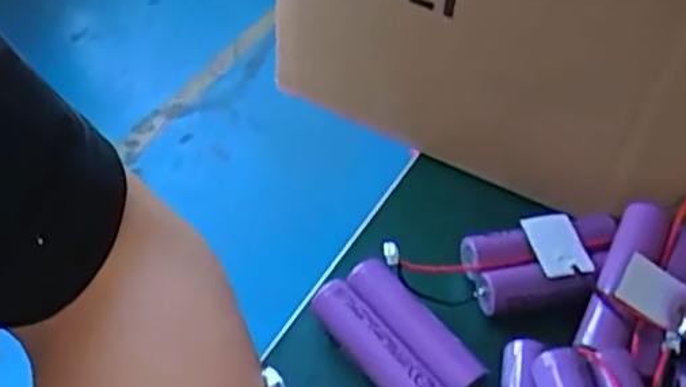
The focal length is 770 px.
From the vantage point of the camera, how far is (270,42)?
150.5cm

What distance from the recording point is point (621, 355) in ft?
0.901

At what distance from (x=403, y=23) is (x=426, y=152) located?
0.071m

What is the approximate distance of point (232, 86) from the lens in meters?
1.581

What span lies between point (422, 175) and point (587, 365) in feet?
0.438

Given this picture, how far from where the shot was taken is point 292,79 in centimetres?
39.1

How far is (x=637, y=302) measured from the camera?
0.290 metres

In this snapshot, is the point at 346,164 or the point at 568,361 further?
the point at 346,164

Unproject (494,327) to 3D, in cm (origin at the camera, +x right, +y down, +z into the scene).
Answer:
(6.2, 5.5, 31.6)

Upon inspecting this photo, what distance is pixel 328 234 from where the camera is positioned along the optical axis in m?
1.593

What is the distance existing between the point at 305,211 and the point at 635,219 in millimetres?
1260

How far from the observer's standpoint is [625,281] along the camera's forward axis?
29.5 centimetres

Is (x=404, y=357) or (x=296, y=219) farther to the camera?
(x=296, y=219)

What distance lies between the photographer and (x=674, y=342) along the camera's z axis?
0.285 meters

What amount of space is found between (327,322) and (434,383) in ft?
0.160

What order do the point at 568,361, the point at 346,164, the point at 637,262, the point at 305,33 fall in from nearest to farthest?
the point at 568,361
the point at 637,262
the point at 305,33
the point at 346,164

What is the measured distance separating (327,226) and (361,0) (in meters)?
1.249

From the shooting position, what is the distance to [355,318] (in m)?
0.292

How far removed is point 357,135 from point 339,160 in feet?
0.329

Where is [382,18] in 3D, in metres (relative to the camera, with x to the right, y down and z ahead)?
(0.016, -0.072, 0.325)

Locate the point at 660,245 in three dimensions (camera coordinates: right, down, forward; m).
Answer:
(0.131, 0.022, 0.325)

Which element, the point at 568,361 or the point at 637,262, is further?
the point at 637,262

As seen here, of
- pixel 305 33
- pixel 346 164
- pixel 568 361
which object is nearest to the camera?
pixel 568 361
